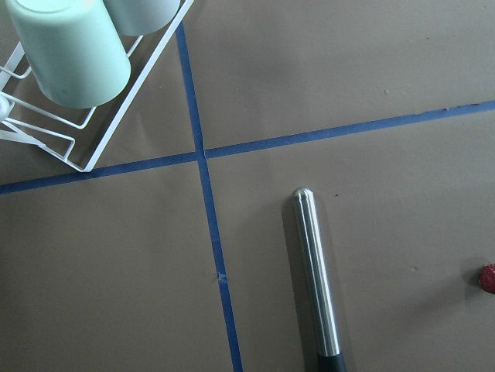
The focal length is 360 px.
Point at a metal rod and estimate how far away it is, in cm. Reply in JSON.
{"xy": [329, 348], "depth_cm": 36.8}
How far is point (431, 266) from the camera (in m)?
0.384
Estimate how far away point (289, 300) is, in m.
0.386
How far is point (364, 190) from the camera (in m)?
0.384
